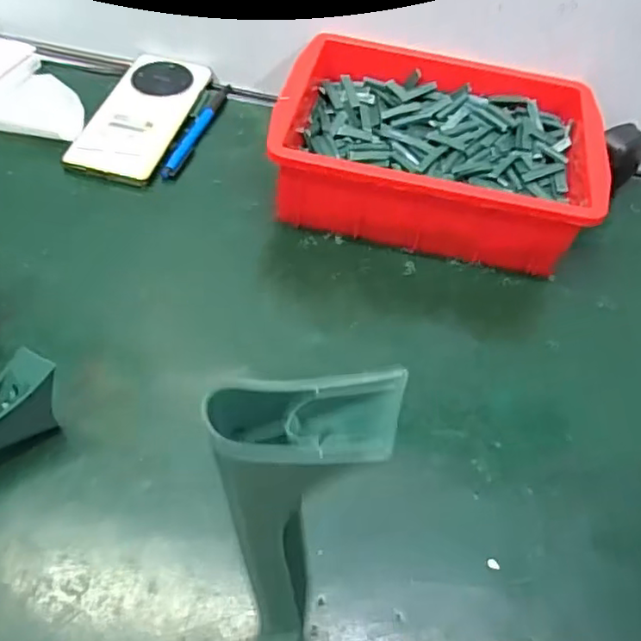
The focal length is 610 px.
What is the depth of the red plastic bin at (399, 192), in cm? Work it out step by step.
Edge pixels: (268, 121), (611, 188)
True size parallel to the image plane ≈ 28.9 cm
Size in the image = sqrt((611 - 268)^2 + (188 - 121)^2) = 349 px
Depth = focal length * true size / size in the image = 610 * 28.9 / 349 = 50.5 cm
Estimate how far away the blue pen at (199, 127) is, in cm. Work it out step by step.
Edge pixels: (224, 86), (164, 179)
True size parallel to the image plane ≈ 9.9 cm
Size in the image = sqrt((224 - 164)^2 + (179 - 86)^2) = 111 px
Depth = focal length * true size / size in the image = 610 * 9.9 / 111 = 54.4 cm
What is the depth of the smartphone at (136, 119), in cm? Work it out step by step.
Edge pixels: (173, 59), (101, 174)
True size parallel to the image plane ≈ 12.0 cm
Size in the image = sqrt((173 - 101)^2 + (174 - 59)^2) = 136 px
Depth = focal length * true size / size in the image = 610 * 12.0 / 136 = 53.8 cm
